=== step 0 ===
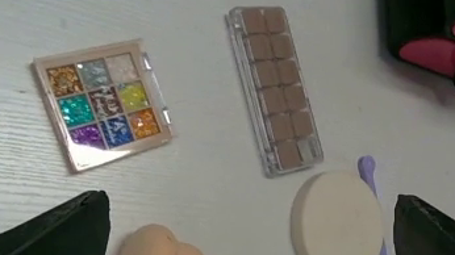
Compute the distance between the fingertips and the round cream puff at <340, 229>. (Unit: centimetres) 26.5 cm.
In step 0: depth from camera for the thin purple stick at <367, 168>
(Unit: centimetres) 44.6 cm.
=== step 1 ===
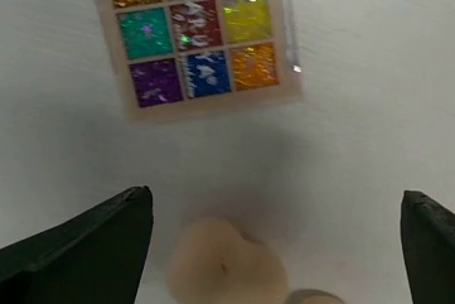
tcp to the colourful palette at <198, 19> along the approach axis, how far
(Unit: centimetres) 7.5 cm.
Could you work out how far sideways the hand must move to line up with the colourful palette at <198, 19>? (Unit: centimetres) Left by 3.1 cm.
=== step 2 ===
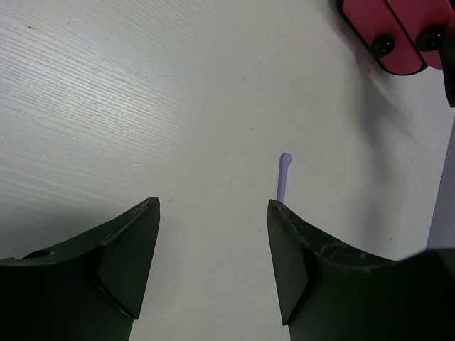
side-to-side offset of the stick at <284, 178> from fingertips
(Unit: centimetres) Right by 8.2 cm.
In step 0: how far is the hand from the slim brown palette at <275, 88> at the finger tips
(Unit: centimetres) 25.1 cm.
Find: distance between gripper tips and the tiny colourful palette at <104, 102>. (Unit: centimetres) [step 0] 20.0 cm.
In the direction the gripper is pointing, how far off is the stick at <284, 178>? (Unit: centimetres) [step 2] 13.5 cm.
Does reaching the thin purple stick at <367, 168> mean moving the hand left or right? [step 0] Right.
